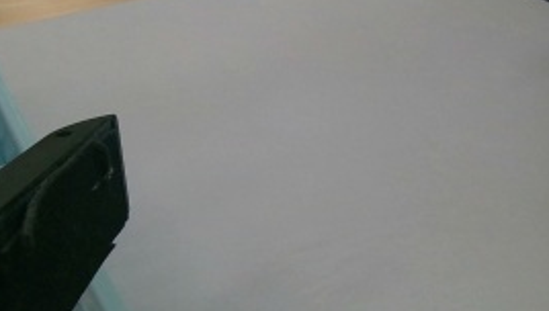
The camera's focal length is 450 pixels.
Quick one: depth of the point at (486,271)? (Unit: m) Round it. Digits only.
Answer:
0.26
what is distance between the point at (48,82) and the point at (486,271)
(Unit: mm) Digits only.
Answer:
322
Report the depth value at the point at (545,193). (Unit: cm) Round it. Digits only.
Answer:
30
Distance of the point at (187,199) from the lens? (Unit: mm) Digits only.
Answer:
270
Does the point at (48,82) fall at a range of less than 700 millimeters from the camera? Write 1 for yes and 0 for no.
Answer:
1
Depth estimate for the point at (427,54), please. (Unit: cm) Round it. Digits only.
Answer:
41
